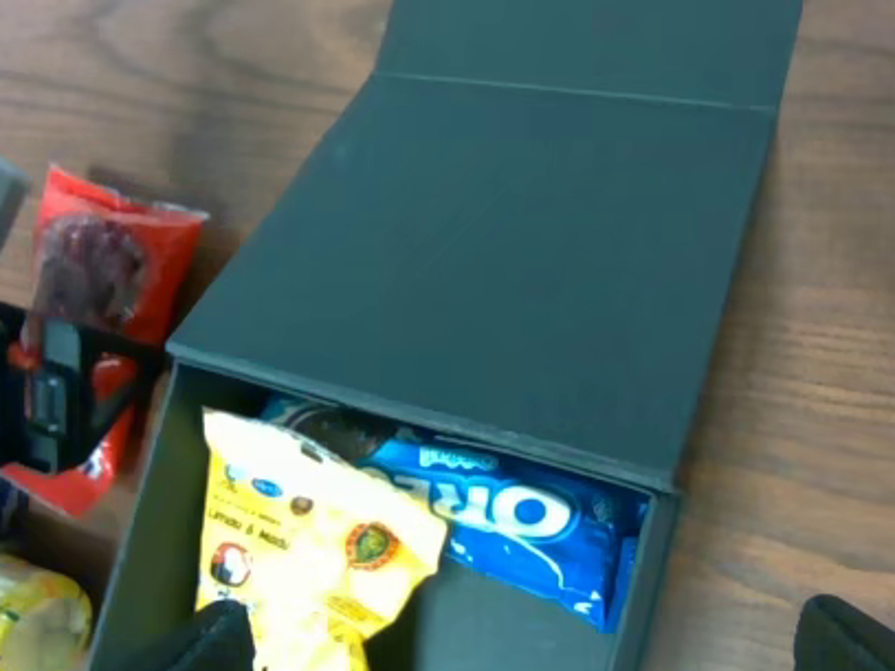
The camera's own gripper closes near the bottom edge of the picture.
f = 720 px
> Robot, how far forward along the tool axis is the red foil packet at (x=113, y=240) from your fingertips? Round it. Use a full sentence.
Looking down the gripper's axis, the fingertips are behind the red foil packet at (x=113, y=240) by 12 inches.
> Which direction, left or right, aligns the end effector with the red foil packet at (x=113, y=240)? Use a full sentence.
To line up with the red foil packet at (x=113, y=240), the gripper must shift left.
